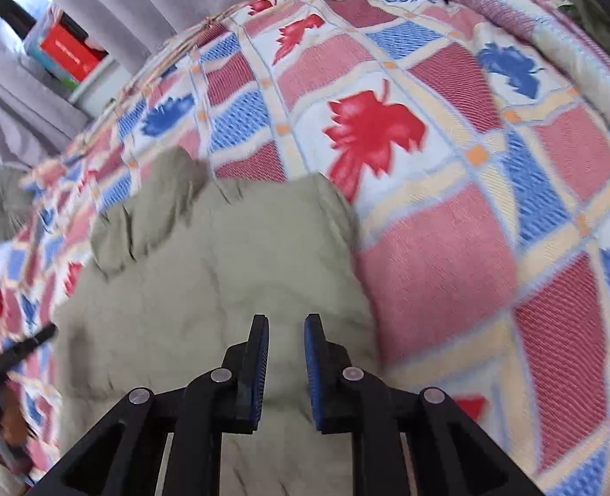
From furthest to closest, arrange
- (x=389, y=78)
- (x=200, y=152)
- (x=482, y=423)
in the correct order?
1. (x=200, y=152)
2. (x=389, y=78)
3. (x=482, y=423)

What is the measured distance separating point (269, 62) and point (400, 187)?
35.3 cm

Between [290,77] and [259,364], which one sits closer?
[259,364]

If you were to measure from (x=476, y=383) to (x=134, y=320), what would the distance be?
1.092 feet

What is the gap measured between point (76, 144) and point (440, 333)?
994 millimetres

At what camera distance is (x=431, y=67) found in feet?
0.80

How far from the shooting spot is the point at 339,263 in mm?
189

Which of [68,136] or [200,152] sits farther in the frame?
[68,136]

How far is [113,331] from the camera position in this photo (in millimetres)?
265

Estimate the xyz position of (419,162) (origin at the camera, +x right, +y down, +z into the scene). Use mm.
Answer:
(100, -74, 211)

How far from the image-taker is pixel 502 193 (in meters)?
0.17

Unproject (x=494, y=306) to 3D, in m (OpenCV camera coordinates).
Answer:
(0.128, 0.037, 0.145)

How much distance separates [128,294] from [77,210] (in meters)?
0.40

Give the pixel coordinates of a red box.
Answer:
[68, 53]

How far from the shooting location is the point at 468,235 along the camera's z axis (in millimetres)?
171

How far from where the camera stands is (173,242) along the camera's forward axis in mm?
275

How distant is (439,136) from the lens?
0.21 meters

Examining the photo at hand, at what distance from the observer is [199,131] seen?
38.9 centimetres
